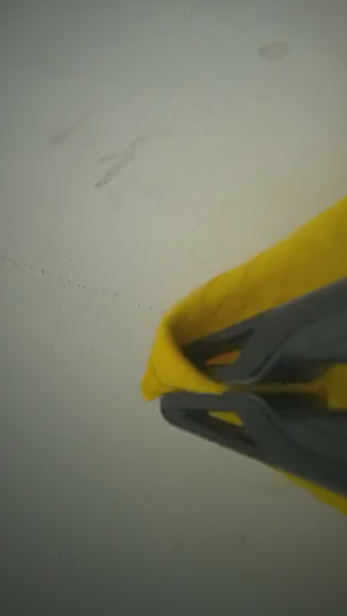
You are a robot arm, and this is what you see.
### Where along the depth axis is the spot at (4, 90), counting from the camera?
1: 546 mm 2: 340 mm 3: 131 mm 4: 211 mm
4: 211 mm

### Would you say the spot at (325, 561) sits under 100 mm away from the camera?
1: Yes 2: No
2: No

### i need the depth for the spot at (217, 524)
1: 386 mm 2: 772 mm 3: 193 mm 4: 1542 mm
3: 193 mm

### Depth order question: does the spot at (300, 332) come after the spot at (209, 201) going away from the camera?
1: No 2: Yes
1: No

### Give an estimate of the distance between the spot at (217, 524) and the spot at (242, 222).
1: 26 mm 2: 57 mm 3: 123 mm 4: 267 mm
3: 123 mm

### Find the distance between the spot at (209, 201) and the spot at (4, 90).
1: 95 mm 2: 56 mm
1: 95 mm

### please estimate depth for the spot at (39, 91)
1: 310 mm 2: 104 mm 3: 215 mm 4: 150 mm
3: 215 mm

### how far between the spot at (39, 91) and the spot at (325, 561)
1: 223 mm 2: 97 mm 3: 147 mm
1: 223 mm

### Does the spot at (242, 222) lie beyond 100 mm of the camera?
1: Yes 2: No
1: Yes

